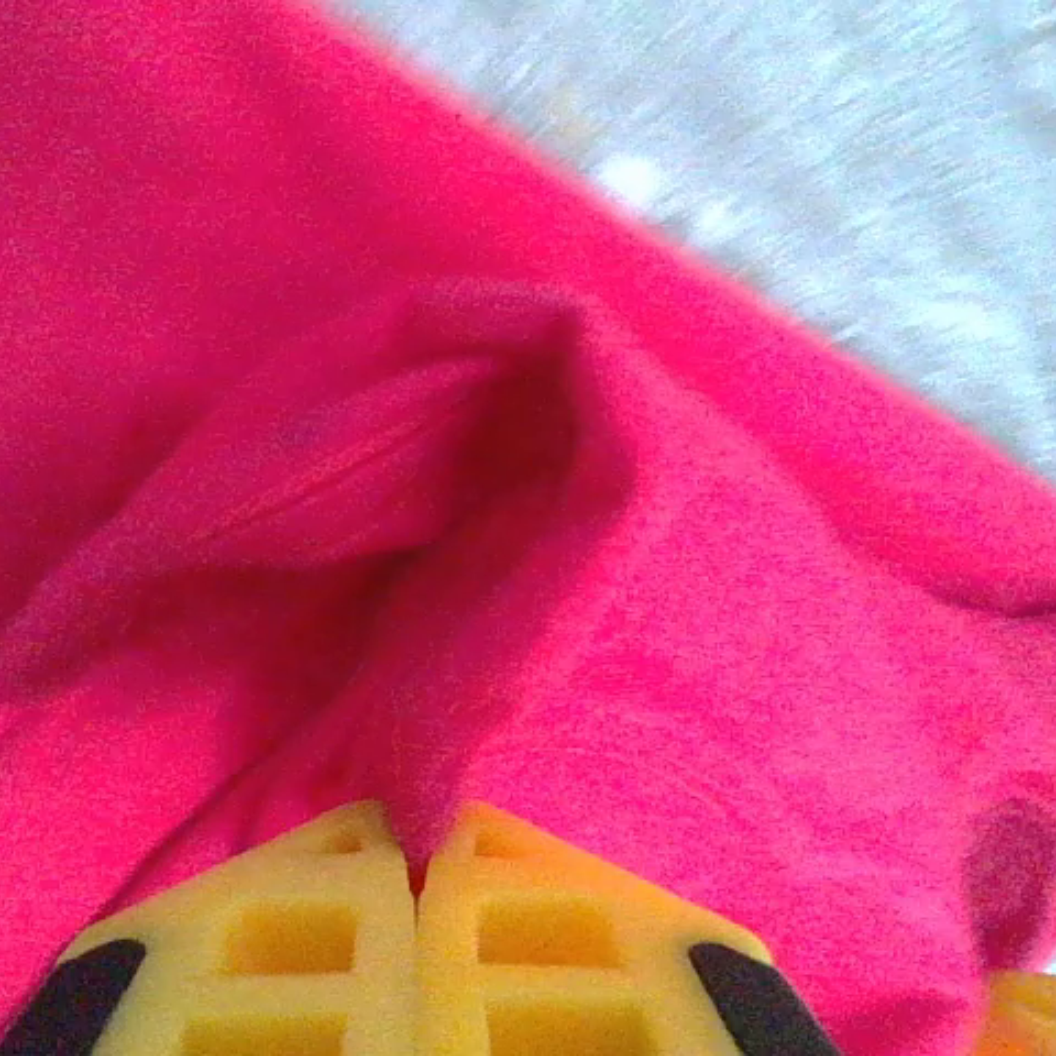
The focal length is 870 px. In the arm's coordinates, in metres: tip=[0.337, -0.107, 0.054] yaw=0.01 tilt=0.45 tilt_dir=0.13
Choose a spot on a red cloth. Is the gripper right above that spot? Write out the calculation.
Red cloth: at (207, 452)
Going straight down, the gripper lands at: (336, 734)
Error right in the picture ≈ -0.011 m
Error up in the picture ≈ 0.036 m
Picture right, in the arm's axes = (cos(yaw), sin(yaw)) = (cos(0.01), sin(0.01)) = (1.000, 0.010)
Picture up, in the arm's axes = (-sin(yaw), cos(yaw)) = (-0.010, 1.000)
Move = error right · picture right + error up · picture up = -0.011 · (1.000, 0.010) + 0.036 · (-0.010, 1.000) = (-0.011, 0.036) m
Goal = tip + move = (0.337, -0.107) + (-0.011, 0.036) = (0.326, -0.071) m
Distance to move = √((-0.011)² + 0.036²) = 0.038 m
Lined up (within 0.02 m)? 0.038 ≥ 0.02, so no
